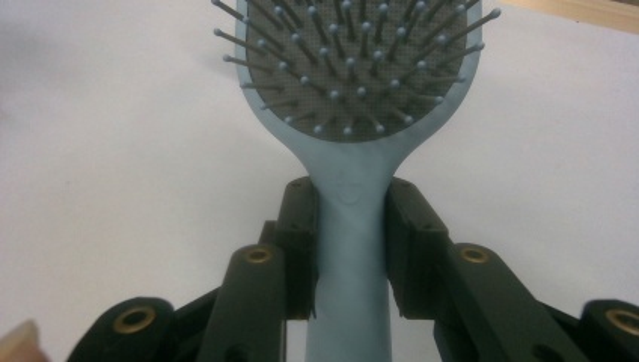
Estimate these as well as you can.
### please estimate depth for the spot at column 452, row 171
About 0.214 m from the camera.

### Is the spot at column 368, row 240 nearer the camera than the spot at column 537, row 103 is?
yes

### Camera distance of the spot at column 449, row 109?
The camera is 0.087 m from the spot at column 449, row 109.

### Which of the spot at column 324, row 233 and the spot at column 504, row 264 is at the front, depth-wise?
The spot at column 504, row 264, I think.

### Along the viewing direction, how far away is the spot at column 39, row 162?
It's roughly 0.235 m from the lens.

